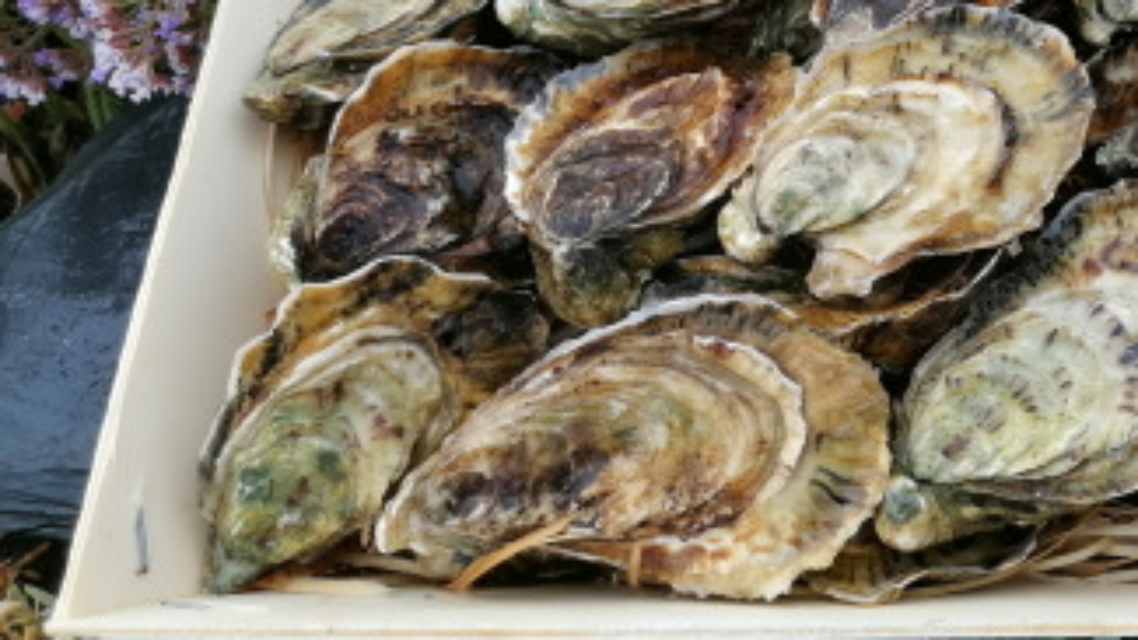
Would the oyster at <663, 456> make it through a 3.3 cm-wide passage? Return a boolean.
false

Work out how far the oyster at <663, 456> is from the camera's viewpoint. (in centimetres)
52.2

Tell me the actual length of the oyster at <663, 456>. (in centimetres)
10.2

